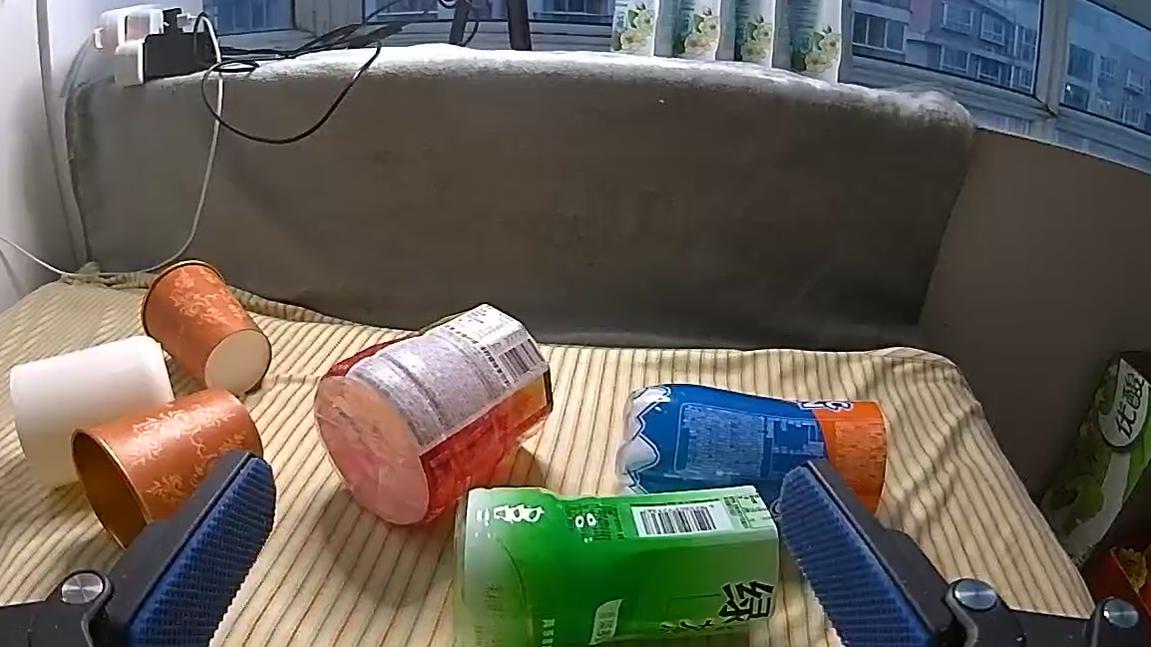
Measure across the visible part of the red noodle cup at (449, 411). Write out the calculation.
True size ≈ 11.6 cm
Edges: (333, 462), (547, 370)
Apparent size = √((547 − 333)² + (462 − 370)²) = 233 px
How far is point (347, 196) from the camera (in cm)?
48.2
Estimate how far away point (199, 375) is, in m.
0.345
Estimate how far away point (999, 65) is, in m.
1.002
